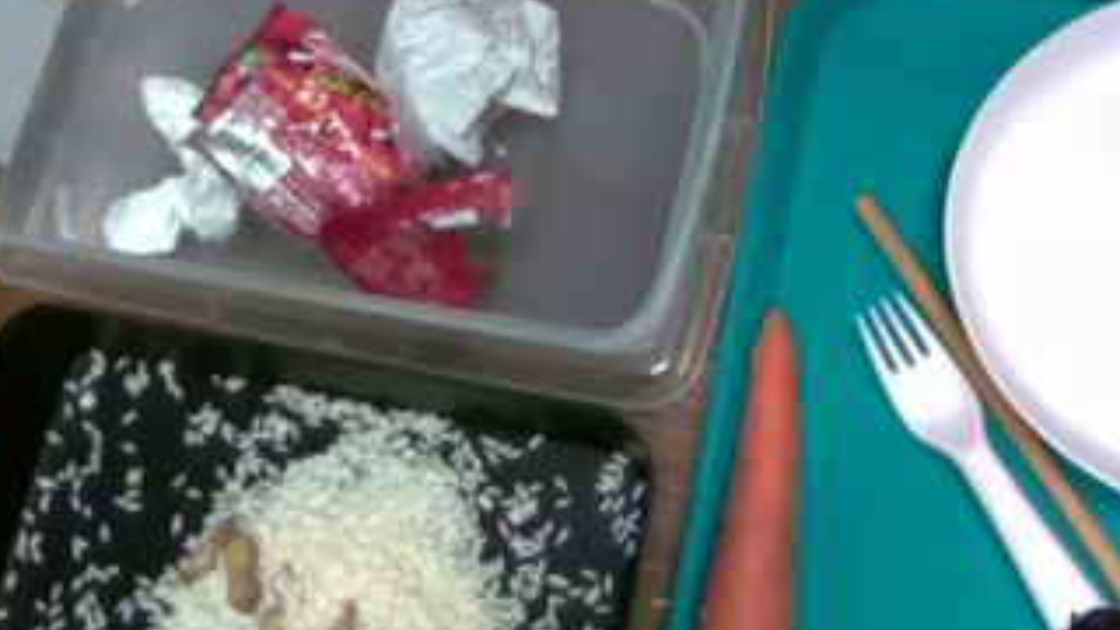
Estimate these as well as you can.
If a waterline drawn on the image rose steadily from its bottom edge, which of the orange carrot or the red wrapper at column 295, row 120 would it reach last?
The red wrapper

If pixels are streamed from the bottom row upward, does the orange carrot arrive after the red wrapper?
No

If the wrist rolled 180 degrees so the camera is upside down, would the orange carrot show up to the right or left of the red wrapper?
Left

Suppose the orange carrot is dragged straight away from the red wrapper. Which way does it move in the camera's view, left or right?
Right

